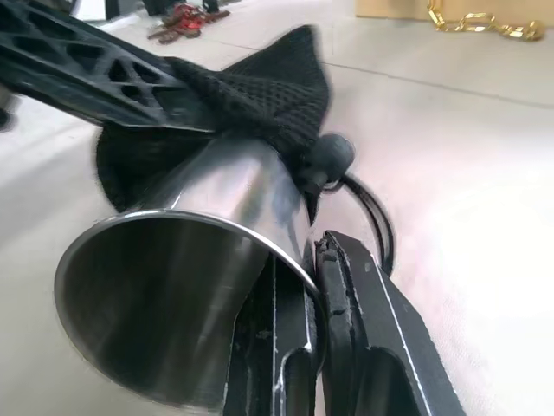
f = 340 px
Operator: Guess how far point (164, 120) is from the lens. In inches, please.
Robot: 3.8in.
Operator: How far is point (364, 24) away from point (398, 303) in inches?
Robot: 13.5in.
Operator: Is the distance from the camera to point (443, 33) greater than the distance to point (364, 24)? Yes or no?
Robot: No.
Operator: Compared to point (398, 303), how much farther from the lens is point (537, 38) in inches?
Robot: 7.3in.
Operator: what depth is point (323, 334) at
In inches, please.
Robot: 2.5in.
Operator: What distance is point (14, 154) from the camera at in inches?
Robot: 11.5in.
